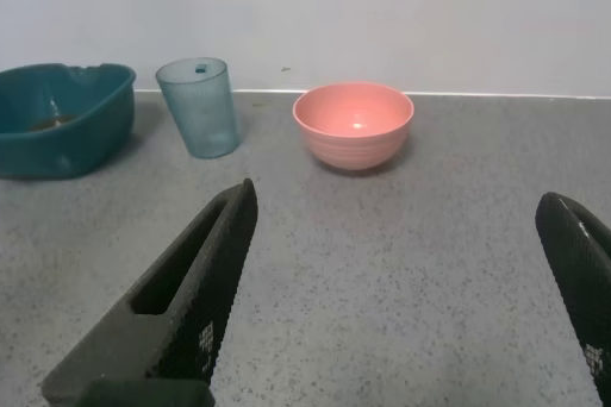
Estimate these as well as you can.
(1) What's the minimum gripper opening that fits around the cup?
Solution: 0.075 m, roughly.
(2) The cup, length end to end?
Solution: Estimated 0.132 m.
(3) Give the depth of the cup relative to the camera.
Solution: That's 0.494 m.
